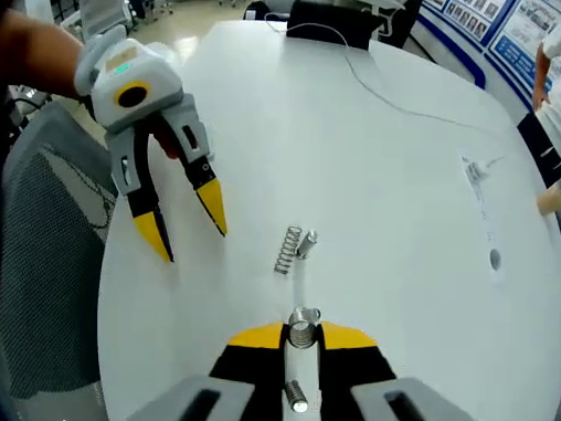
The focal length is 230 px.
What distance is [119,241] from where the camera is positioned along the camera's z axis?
23.6cm

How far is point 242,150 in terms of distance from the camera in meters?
0.30

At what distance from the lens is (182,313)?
0.21 m

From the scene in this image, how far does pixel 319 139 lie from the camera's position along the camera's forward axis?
326mm

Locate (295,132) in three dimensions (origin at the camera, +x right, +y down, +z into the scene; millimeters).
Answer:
(20, -115, 328)

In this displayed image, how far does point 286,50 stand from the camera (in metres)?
0.45

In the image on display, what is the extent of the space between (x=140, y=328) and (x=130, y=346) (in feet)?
0.09

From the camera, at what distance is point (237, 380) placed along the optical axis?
0.188ft

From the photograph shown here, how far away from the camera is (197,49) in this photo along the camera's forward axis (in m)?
0.43

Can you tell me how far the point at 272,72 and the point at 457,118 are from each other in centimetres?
46.1

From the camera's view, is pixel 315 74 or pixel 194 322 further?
pixel 315 74

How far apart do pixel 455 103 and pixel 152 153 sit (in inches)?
28.37

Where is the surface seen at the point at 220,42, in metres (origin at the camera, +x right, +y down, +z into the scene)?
(-0.157, -0.406, 0.446)

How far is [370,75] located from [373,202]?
0.34m

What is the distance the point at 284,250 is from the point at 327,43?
0.55 meters

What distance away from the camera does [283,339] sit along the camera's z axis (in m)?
0.09

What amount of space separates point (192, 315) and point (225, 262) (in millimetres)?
69

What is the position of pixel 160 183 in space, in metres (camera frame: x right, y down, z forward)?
(-0.156, -0.034, 0.273)

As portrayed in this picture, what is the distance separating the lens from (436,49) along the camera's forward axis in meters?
2.13

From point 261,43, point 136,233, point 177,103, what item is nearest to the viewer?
point 177,103

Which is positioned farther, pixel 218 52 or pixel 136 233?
pixel 218 52

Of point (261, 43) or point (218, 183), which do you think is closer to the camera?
point (218, 183)

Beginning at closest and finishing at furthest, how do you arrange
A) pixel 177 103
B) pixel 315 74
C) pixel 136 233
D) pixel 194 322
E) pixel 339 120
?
pixel 177 103, pixel 194 322, pixel 136 233, pixel 339 120, pixel 315 74
